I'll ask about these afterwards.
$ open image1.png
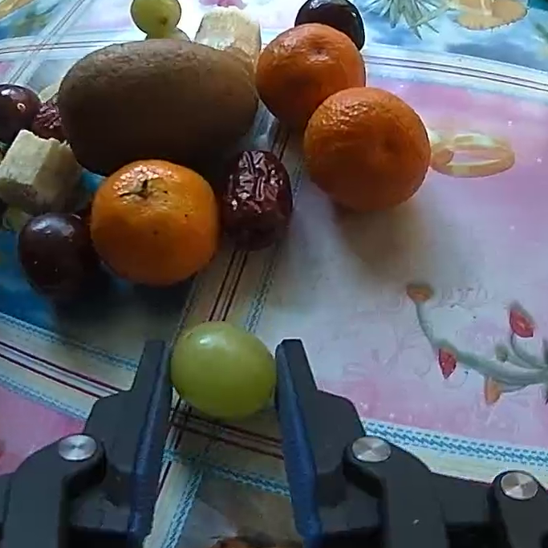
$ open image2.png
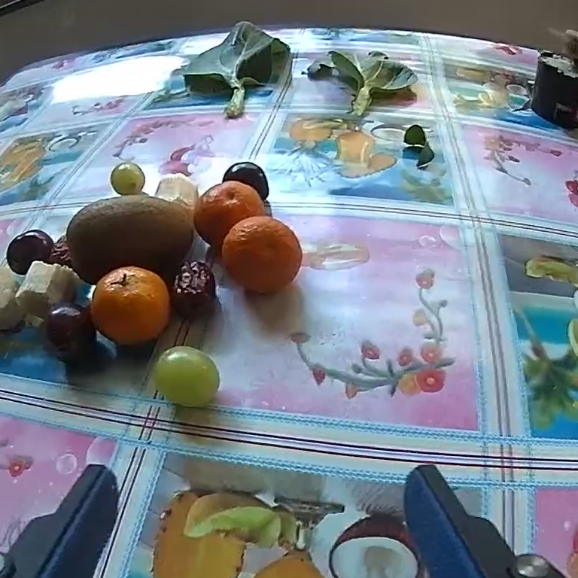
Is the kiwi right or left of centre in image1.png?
left
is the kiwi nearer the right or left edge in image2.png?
left
